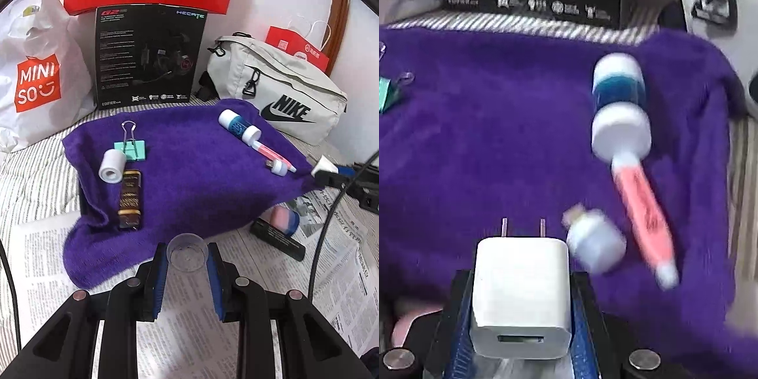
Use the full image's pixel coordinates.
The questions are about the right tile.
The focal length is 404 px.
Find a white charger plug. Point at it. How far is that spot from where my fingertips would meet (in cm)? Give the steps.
Where the fingertips would meet: pixel (526, 290), depth ≈ 12.9 cm
White charger plug: pixel (521, 298), depth ≈ 10.2 cm
Ahead = object depth − fingertip depth = 10.2 − 12.9 = -2.7 cm
Right of the fingertips ≈ -0.2 cm
Down from the fingertips ≈ -0.5 cm
Total distance = √(ahead² + right² + down²) = √((-2.7)² + (-0.2)² + (-0.5)²) = 2.8 cm
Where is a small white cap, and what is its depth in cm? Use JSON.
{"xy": [596, 237], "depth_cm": 18.5}
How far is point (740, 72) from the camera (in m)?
0.246
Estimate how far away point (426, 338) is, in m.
0.089
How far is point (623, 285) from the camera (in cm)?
18.8
